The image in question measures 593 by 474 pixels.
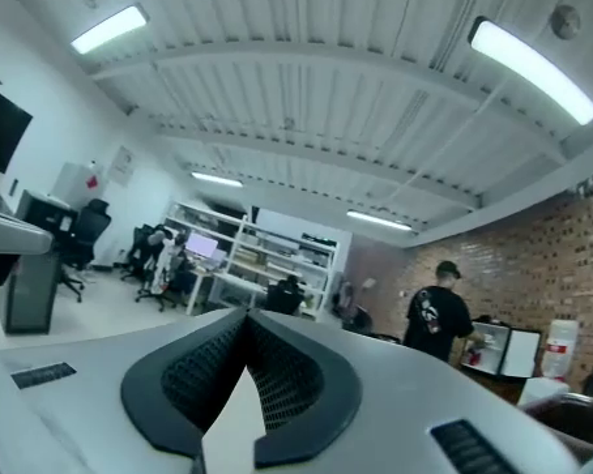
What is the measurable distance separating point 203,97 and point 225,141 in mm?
1293

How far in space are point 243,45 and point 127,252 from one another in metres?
6.244

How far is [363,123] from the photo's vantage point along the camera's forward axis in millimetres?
2954

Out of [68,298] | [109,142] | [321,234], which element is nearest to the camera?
[68,298]

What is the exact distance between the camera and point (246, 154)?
16.360ft

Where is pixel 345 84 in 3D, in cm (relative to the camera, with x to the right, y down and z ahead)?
(78.3, -202.4, 229.5)

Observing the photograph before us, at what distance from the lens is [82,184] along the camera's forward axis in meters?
2.215

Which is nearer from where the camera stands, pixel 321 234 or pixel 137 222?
pixel 137 222

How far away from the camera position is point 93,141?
261.8 cm

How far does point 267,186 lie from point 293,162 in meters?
1.995

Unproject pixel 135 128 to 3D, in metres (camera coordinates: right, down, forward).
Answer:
(-4.232, -2.915, 3.651)

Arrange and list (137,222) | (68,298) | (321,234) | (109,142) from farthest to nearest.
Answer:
(321,234) → (137,222) → (109,142) → (68,298)

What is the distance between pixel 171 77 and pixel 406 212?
6432 mm

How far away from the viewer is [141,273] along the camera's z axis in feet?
14.935

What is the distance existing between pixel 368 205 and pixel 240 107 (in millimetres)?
4362

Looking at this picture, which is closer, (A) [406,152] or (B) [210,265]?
(A) [406,152]

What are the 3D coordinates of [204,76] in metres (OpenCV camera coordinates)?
(-1.427, -2.753, 2.452)

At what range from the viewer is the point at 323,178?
522.3cm

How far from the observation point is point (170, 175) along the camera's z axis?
5864 millimetres

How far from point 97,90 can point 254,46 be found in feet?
13.096

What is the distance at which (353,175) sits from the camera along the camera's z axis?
462.9 cm

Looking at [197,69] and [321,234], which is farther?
[321,234]

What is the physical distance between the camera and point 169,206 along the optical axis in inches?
248.82
